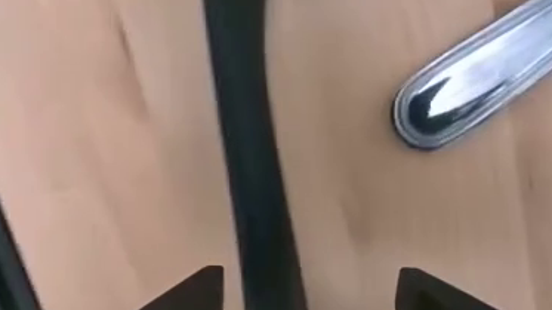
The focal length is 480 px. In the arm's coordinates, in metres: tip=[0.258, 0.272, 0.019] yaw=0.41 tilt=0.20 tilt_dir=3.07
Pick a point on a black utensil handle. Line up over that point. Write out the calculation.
Black utensil handle: at (255, 232)
Spot straight below the gripper: (328, 241)
Error right in the image ≈ -0.018 m
Error up in the image ≈ 0.006 m
Image right, in the arm's axes = (cos(yaw), sin(yaw)) = (cos(0.41), sin(0.41)) = (0.917, 0.399)
Image up, in the arm's axes = (-sin(yaw), cos(yaw)) = (-0.399, 0.917)
Move = error right × image right + error up × image up = -0.018 × (0.917, 0.399) + 0.006 × (-0.399, 0.917) = (-0.019, -0.002) m
New position = tip + move = (0.258, 0.272) + (-0.019, -0.002) = (0.239, 0.270) m
Distance to move = √((-0.019)² + (-0.002)²) = 0.019 m
Lined up before the move (within 0.02 m)? 0.019 < 0.02, so yes
